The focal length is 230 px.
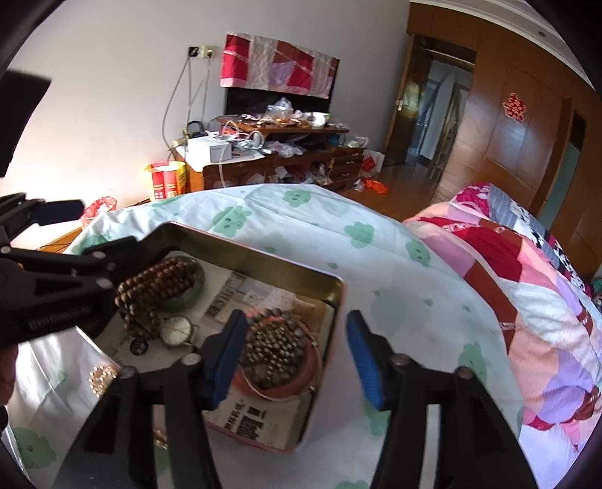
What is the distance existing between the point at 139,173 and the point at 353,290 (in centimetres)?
143.6

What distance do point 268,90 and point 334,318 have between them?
147.2cm

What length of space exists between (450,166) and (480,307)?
2.84 metres

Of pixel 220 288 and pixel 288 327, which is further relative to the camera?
pixel 220 288

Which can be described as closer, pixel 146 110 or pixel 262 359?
pixel 262 359

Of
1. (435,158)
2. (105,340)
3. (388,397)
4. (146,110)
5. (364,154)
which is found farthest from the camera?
(435,158)

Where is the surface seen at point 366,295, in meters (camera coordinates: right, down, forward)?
(0.080, 0.043, 0.245)

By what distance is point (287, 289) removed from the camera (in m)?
0.23

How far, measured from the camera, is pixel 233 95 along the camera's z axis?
1.08 meters

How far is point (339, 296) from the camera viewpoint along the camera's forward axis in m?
0.20

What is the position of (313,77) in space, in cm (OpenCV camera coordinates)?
(14.0, -128.0, 128.4)

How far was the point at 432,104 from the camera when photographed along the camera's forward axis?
2956 mm

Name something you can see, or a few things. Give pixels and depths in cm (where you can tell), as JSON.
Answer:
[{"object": "watch", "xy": [176, 331], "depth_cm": 16.8}, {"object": "cluttered wooden cabinet", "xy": [271, 158], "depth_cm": 119.6}, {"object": "pink dish", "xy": [278, 357], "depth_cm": 16.3}, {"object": "green bangle", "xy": [187, 291]}, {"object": "patchwork quilt", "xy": [527, 301]}]

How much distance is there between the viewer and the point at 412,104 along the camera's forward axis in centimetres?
246.7

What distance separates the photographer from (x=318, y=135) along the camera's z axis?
1.53 meters

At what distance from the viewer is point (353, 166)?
1.82 m

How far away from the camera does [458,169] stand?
212.1 cm

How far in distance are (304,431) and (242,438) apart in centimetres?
3.5
